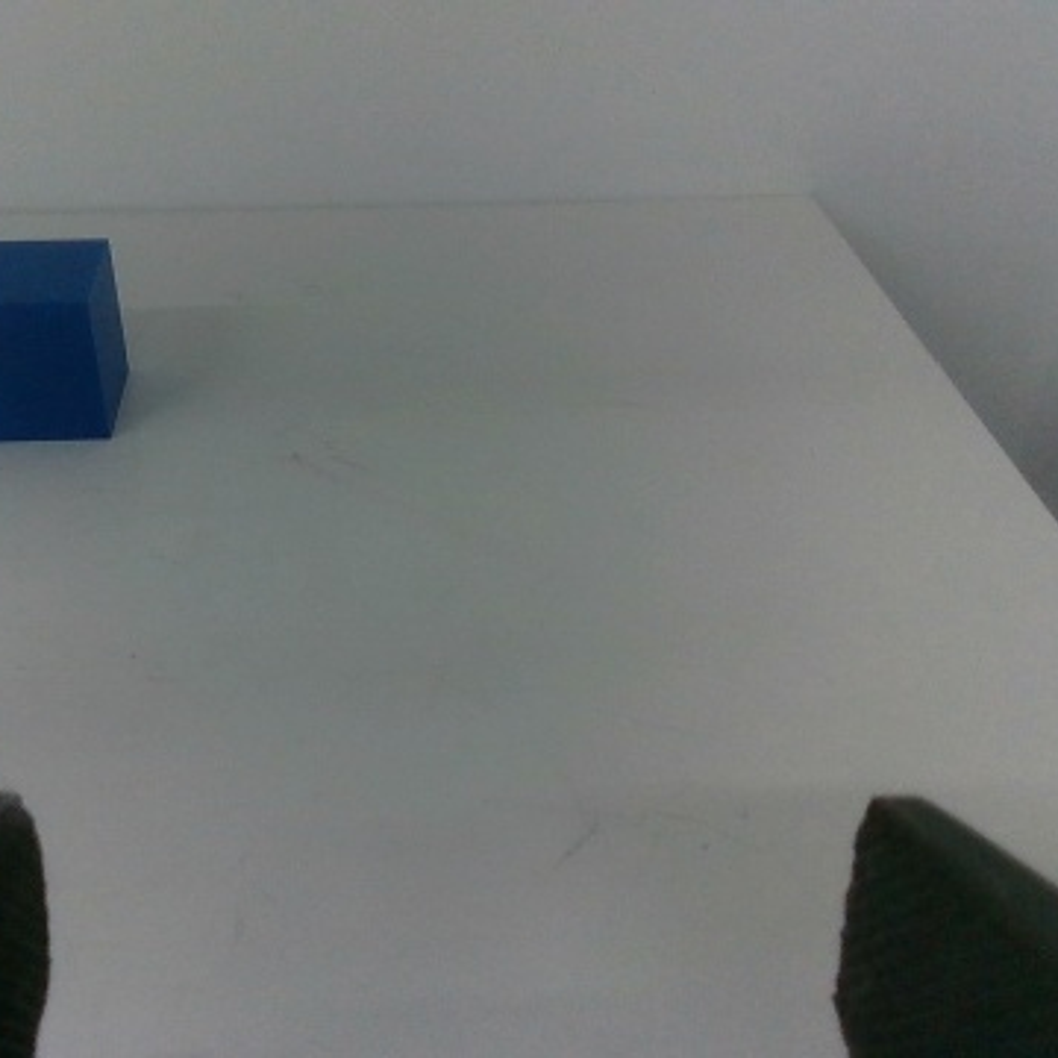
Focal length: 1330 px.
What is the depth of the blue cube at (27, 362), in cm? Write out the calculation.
Real size ≈ 6.7 cm
Endpoints: (24, 243), (30, 440)
Apparent size = √((30 - 24)² + (440 - 243)²) = 197 px
Distance = focal length · real size / apparent size = 1330 · 6.7 / 197 = 45.2 cm
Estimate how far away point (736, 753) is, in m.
0.332
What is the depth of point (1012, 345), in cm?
68.3
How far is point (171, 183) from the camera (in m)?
0.624
